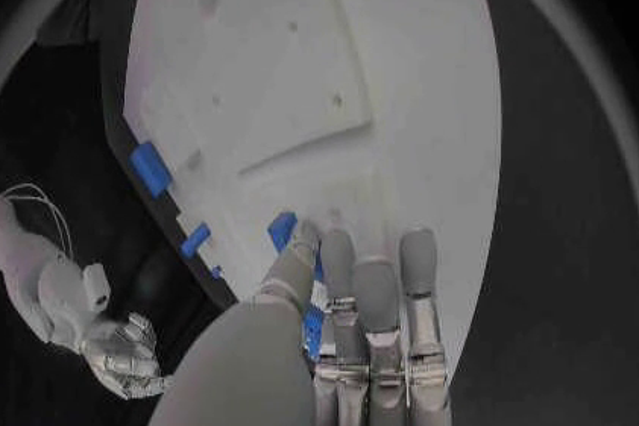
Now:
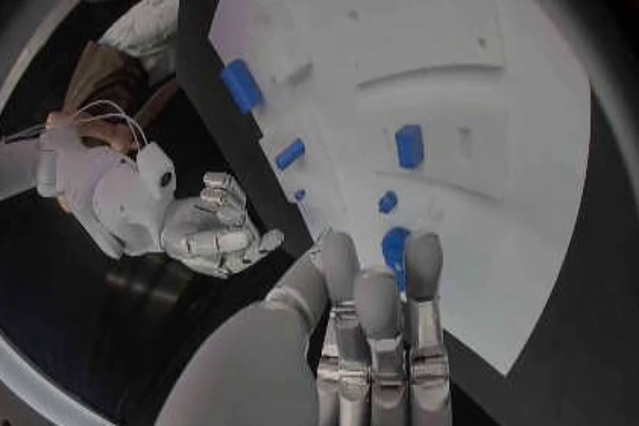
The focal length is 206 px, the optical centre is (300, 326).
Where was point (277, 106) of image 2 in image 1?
[183, 188]
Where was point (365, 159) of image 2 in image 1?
[258, 242]
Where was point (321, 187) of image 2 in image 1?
[230, 265]
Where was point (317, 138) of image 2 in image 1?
[218, 221]
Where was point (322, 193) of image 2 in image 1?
[232, 271]
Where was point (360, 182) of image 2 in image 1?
[260, 262]
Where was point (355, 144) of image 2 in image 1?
[248, 228]
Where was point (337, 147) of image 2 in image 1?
[235, 230]
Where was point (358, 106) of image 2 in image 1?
[242, 193]
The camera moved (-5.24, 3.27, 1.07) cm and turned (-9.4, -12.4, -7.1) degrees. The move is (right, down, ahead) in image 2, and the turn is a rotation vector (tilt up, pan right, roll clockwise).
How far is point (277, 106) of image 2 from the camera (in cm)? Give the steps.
Match in image 1: (183, 188)
Lens distortion: too large to triangulate
Depth ≈ 20.3 cm
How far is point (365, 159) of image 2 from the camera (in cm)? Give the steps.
Match in image 1: (258, 242)
Lens distortion: too large to triangulate
Depth ≈ 16.8 cm
